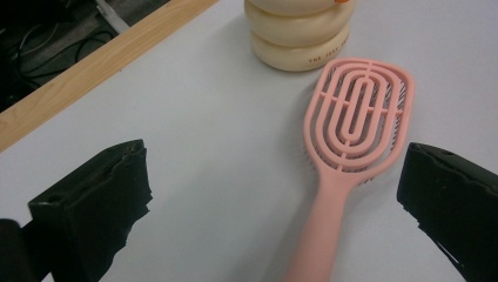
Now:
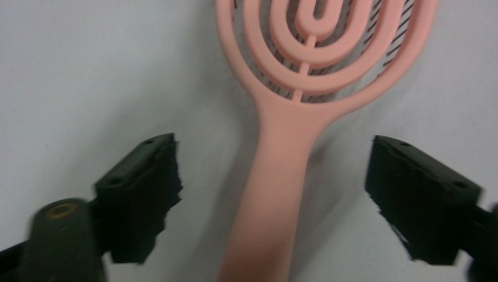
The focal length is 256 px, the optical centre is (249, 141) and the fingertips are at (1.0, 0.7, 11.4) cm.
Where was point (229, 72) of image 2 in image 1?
[303, 156]
